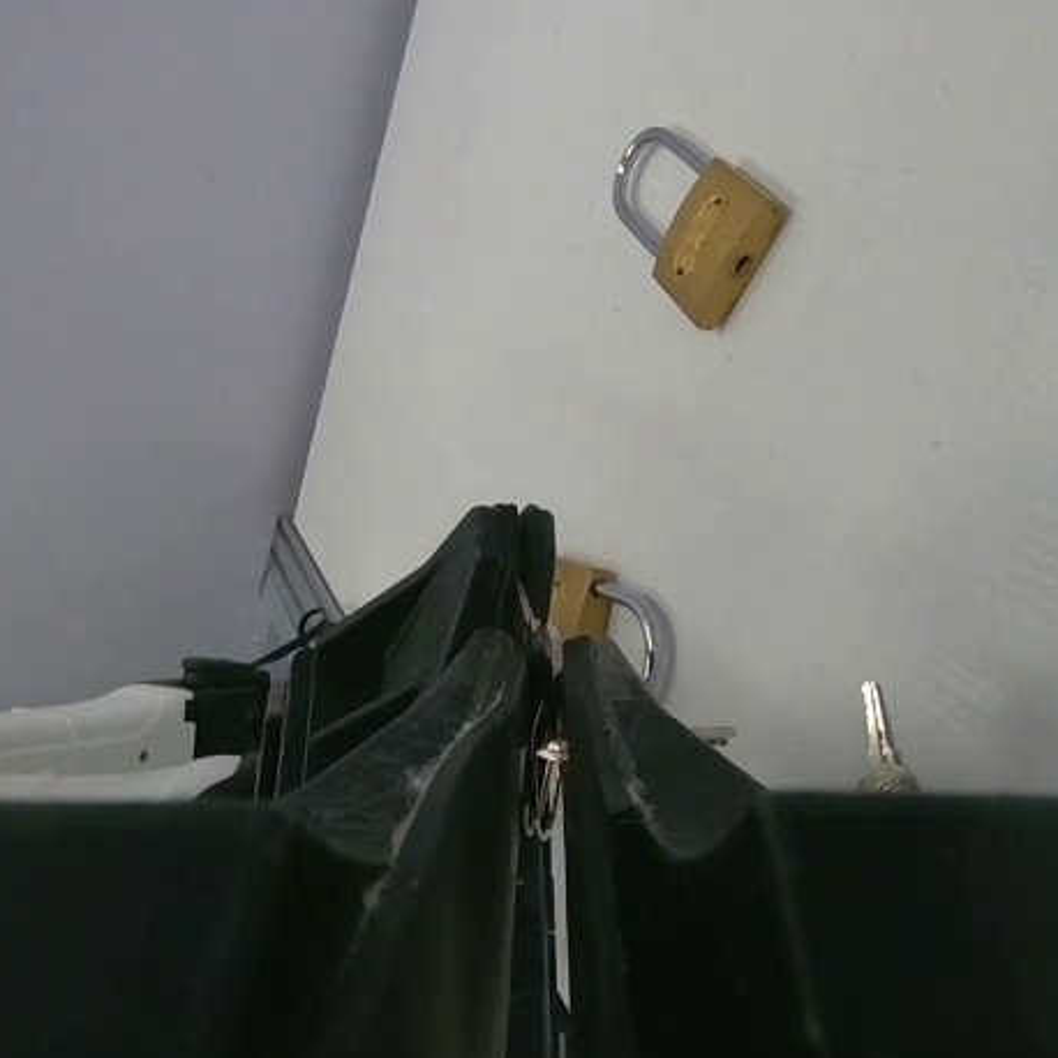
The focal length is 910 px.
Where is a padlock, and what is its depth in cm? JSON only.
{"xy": [728, 222], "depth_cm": 35.6}
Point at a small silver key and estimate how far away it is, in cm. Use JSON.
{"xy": [885, 758], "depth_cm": 28.8}
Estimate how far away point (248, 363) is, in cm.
81.3
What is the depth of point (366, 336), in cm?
73.5
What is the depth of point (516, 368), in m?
0.52
